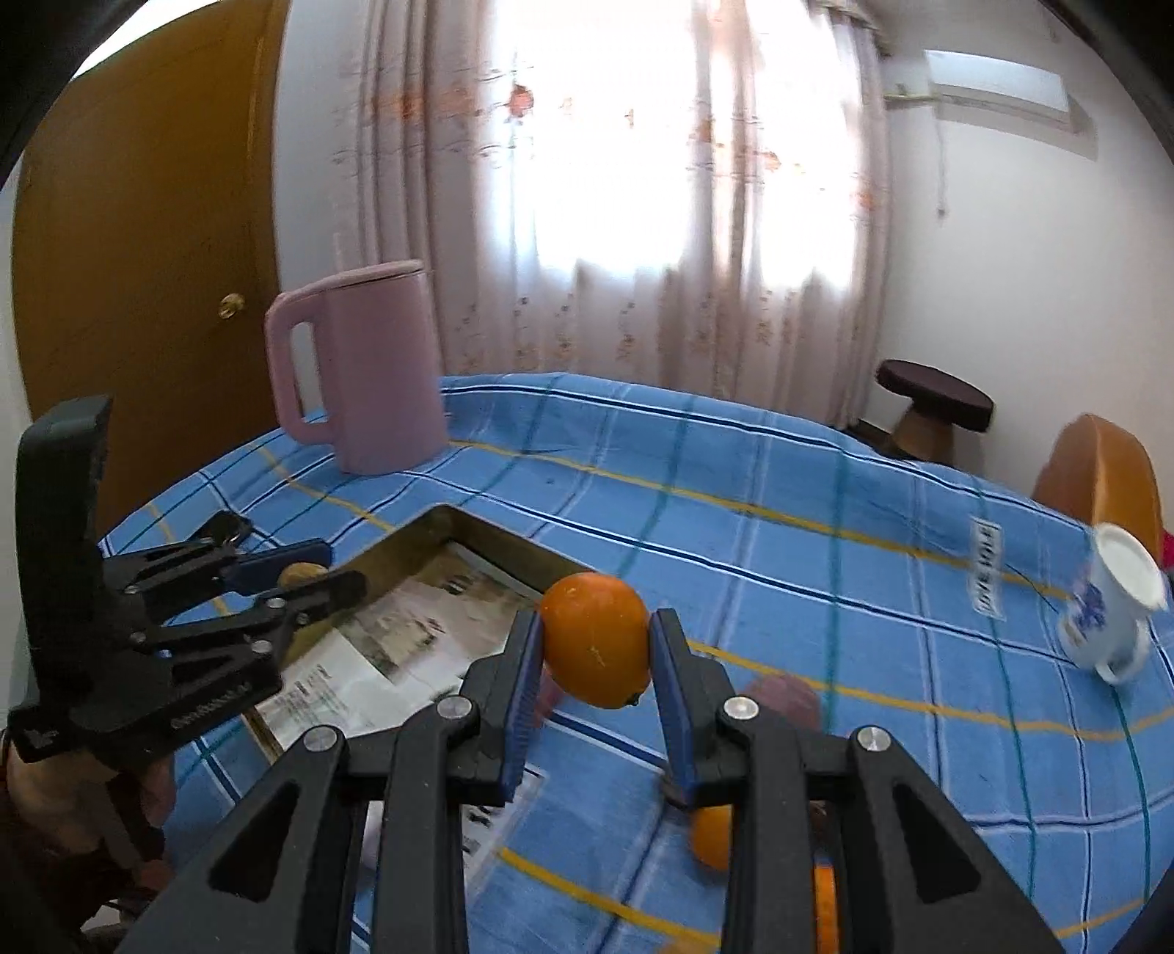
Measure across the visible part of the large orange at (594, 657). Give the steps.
Actual size ~ 3.8 cm
Opposite edges: (592, 572), (596, 706)
Size in the image = sqrt((596 - 592)**2 + (706 - 572)**2) = 134 px
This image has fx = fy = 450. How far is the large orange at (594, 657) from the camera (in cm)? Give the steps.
Distance = focal length * actual size / size in the image = 450 * 3.8 / 134 = 12.8 cm
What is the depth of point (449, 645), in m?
0.26
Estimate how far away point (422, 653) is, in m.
0.25
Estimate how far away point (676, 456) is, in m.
0.41
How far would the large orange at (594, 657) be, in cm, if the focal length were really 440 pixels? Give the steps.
Distance = focal length * actual size / size in the image = 440 * 3.8 / 134 = 12.5 cm
